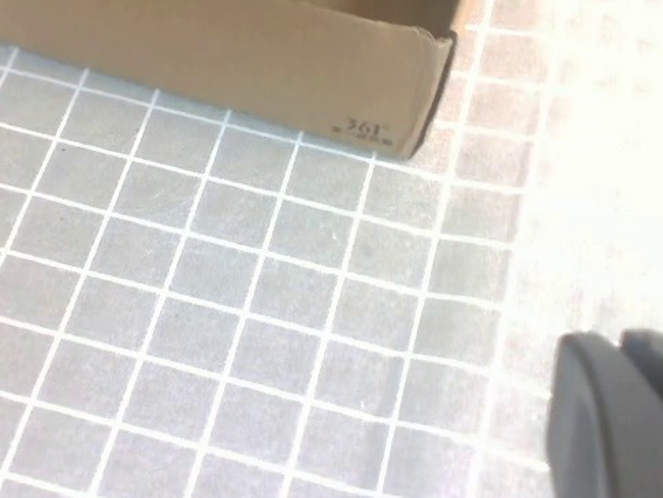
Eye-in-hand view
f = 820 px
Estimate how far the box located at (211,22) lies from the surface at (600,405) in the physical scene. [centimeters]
38.9 centimeters
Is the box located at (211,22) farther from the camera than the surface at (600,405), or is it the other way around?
The box located at (211,22)
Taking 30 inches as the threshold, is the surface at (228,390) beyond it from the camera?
Nope
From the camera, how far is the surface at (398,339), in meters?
0.470 meters
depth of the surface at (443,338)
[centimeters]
46.9 centimeters
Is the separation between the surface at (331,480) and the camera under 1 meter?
Yep
